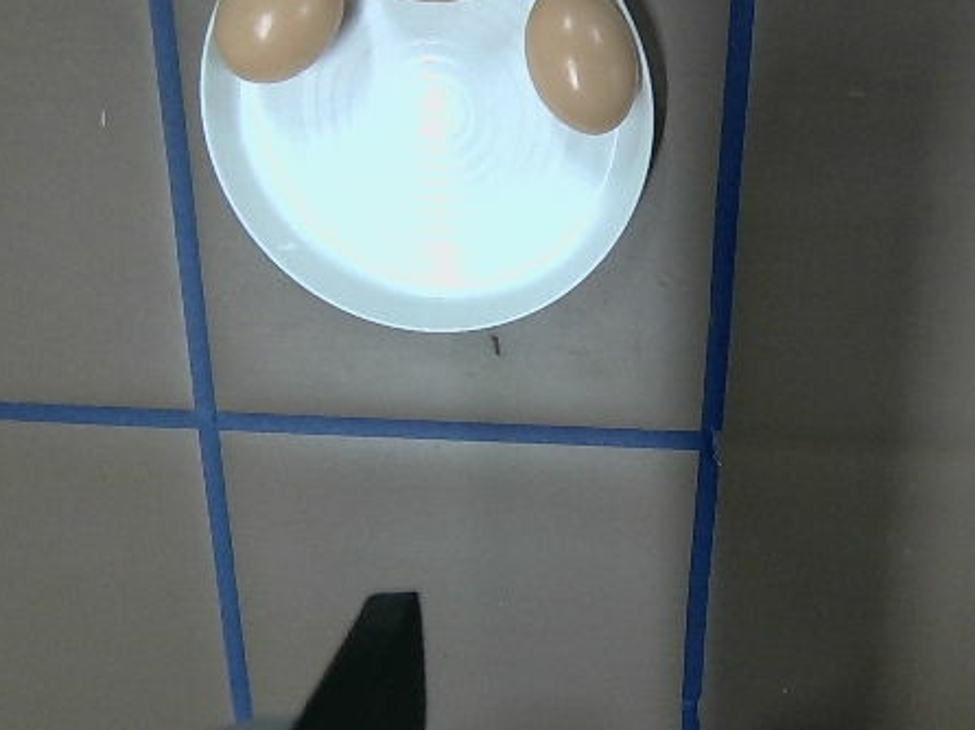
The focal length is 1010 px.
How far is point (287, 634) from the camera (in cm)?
51.5
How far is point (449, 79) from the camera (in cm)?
41.4
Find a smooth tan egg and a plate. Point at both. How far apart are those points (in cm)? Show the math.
Smooth tan egg: pixel (278, 16), depth ≈ 38.0 cm
Plate: pixel (405, 175), depth ≈ 42.7 cm
Gap across the image ≈ 6.6 cm
Depth gap = 42.7 − 38.0 = 4.7 cm
Distance = √(gap across the image² + depth gap²) = √(6.6² + 4.7²) = 8.1 cm
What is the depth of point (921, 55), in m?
0.409
